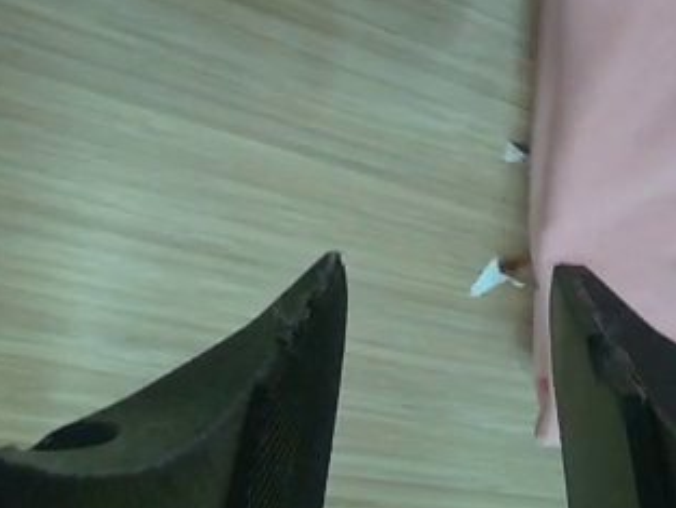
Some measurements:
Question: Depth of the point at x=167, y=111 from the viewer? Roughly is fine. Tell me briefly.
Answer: Looking through the camera, the point at x=167, y=111 is about 17 centimetres away.

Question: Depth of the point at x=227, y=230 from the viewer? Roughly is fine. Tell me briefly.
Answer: Looking through the camera, the point at x=227, y=230 is about 20 centimetres away.

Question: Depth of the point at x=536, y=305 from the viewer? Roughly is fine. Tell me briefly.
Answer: Looking through the camera, the point at x=536, y=305 is about 22 centimetres away.

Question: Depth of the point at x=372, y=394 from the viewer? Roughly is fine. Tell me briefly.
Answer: Looking through the camera, the point at x=372, y=394 is about 25 centimetres away.

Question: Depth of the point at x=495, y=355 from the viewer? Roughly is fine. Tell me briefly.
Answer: Looking through the camera, the point at x=495, y=355 is about 24 centimetres away.

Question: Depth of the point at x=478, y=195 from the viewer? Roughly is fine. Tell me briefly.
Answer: Looking through the camera, the point at x=478, y=195 is about 20 centimetres away.

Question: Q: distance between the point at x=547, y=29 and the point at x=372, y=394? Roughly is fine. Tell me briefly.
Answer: Straight-line distance, the point at x=547, y=29 to the point at x=372, y=394: 12 centimetres.

